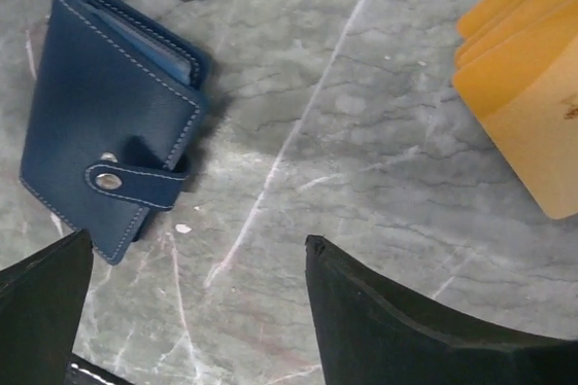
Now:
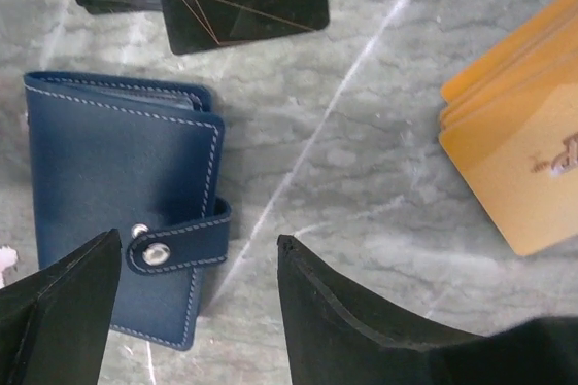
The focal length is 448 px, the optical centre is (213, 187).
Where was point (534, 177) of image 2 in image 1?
[569, 126]
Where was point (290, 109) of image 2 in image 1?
[295, 53]
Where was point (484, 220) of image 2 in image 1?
[512, 176]
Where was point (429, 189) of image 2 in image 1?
[446, 140]
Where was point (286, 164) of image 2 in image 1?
[295, 111]
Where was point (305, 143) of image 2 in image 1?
[313, 89]
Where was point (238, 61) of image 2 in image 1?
[244, 4]
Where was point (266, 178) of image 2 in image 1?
[276, 126]
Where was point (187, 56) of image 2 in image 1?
[196, 2]
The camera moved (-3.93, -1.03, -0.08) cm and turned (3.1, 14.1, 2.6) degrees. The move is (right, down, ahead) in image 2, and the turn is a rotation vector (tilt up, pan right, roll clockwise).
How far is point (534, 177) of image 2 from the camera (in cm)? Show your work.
Same point in image 1: (569, 126)
Lens distortion: too large to triangulate
Depth ≈ 14.3 cm
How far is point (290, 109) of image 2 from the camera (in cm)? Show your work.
Same point in image 1: (295, 53)
Lens distortion: small
Without the rotation = (295, 53) rotated by (-3.1, -14.1, -2.6) degrees = (178, 80)
Shift in x = 178 - 290 = -112 px
Pixels from centre = 178 - 213 = -35 px
Depth = (focal length · move right - pixels from centre · move ahead) / shift = (448 · (-3.93) - (-35) · (-0.08)) / (-112) = (-1760.64 - 2.8) / (-112) = -1763.44 / (-112) = 15.7 cm
